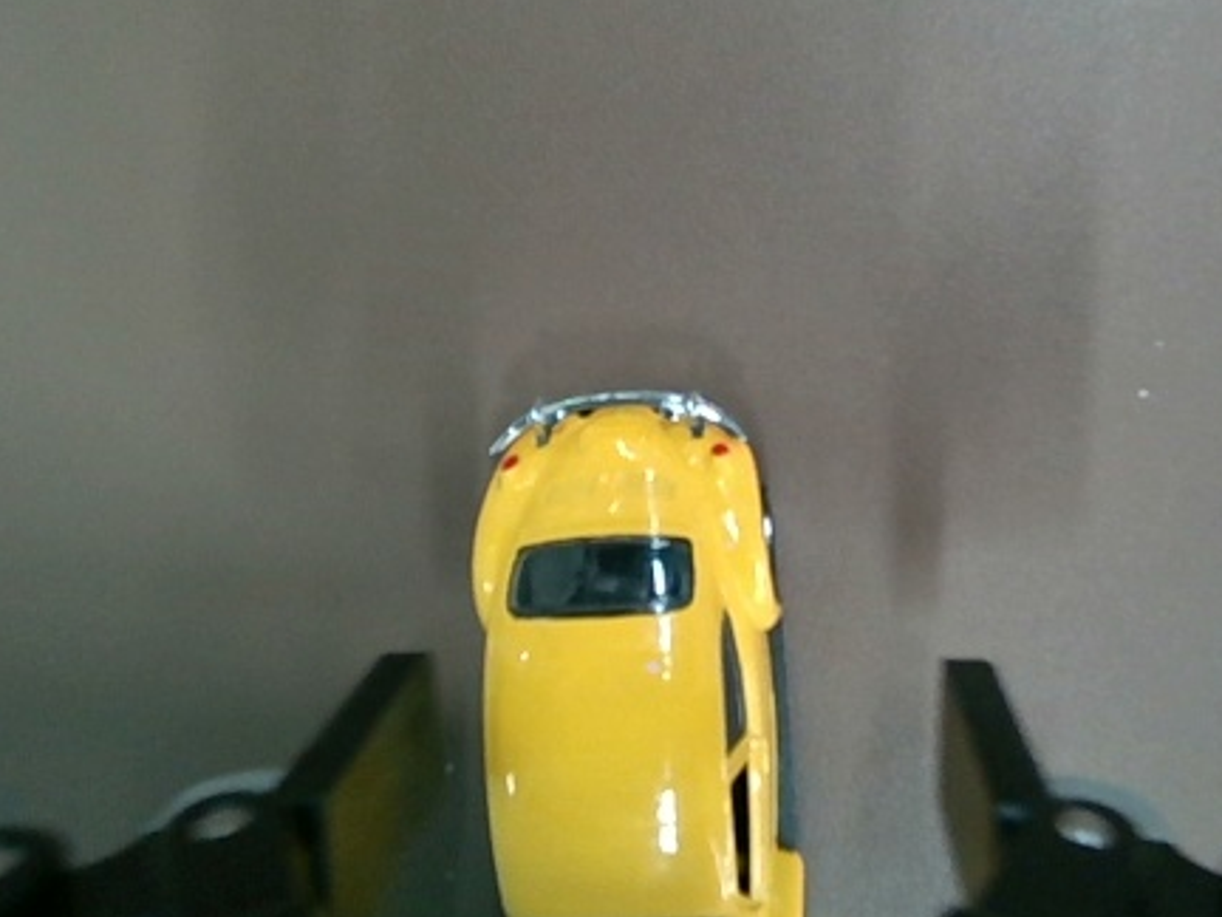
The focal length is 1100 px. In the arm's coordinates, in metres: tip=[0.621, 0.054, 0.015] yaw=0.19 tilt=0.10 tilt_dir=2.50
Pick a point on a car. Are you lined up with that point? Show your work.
Car: pixel (626, 711)
Going straight down, the gripper lands at: (695, 703)
Gap right in the picture ≈ -0.008 m
Gap up in the picture ≈ 0.004 m
Picture right, in the arm's axes = (cos(yaw), sin(yaw)) = (cos(0.19), sin(0.19)) = (0.982, 0.189)
Picture up, in the arm's axes = (-sin(yaw), cos(yaw)) = (-0.189, 0.982)
Move = gap right × picture right + gap up × picture up = -0.008 × (0.982, 0.189) + 0.004 × (-0.189, 0.982) = (-0.009, 0.002) m
Target = tip + move = (0.621, 0.054) + (-0.009, 0.002) = (0.612, 0.056) m
Length of the move = √((-0.009)² + 0.002²) = 0.009 m
Lined up (within 0.02 m)? 0.009 < 0.02, so yes
